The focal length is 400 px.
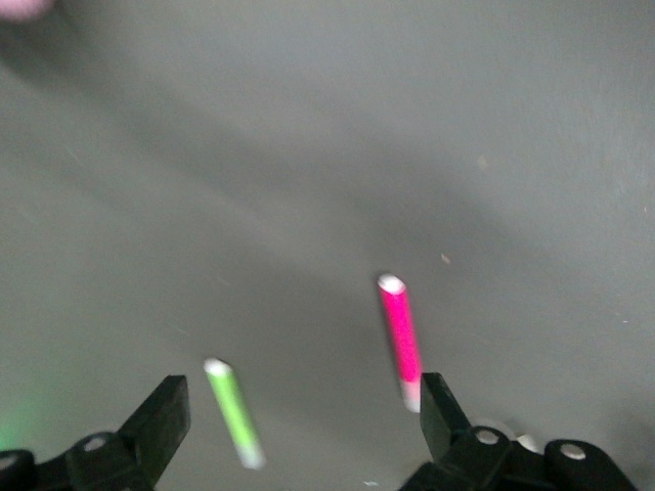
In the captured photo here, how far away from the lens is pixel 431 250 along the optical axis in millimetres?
284

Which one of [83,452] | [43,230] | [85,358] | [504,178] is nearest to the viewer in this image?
[83,452]

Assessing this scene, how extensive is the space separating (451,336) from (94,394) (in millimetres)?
343

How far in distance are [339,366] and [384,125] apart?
0.204 meters

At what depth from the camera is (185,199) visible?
28.3 cm

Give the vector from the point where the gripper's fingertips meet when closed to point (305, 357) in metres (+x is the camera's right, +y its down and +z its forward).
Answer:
(-0.011, 0.030, 0.176)

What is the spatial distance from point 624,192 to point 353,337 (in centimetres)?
21.5

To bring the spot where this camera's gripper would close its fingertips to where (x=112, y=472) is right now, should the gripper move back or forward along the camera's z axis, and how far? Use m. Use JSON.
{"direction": "back", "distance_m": 0.071}

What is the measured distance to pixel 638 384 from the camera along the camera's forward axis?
1.058ft

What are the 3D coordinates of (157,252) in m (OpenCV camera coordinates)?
(-0.134, 0.002, 0.305)

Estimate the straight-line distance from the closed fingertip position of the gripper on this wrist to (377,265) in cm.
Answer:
14.6

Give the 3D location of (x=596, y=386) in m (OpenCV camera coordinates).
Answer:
(0.221, 0.114, 0.327)

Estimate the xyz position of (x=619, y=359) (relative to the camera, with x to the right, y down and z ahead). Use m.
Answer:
(0.230, 0.088, 0.313)

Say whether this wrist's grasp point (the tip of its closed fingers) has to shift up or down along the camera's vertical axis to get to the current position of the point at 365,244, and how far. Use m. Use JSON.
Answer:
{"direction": "up", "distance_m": 0.066}

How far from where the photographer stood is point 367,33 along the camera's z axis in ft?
0.740

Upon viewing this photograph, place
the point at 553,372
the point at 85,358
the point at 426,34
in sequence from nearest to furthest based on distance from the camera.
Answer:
the point at 426,34
the point at 553,372
the point at 85,358

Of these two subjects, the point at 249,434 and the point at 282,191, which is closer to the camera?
the point at 282,191

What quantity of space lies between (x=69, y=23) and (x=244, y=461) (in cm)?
40.5

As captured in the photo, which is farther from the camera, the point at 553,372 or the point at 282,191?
the point at 553,372

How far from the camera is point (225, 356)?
0.347 m

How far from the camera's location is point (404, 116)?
0.244 metres

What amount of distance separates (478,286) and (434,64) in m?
0.158

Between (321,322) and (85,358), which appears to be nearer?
(321,322)

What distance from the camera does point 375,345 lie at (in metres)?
0.328

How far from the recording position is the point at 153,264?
310mm

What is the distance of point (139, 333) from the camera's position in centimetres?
34.5

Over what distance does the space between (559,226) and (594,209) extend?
0.023 meters
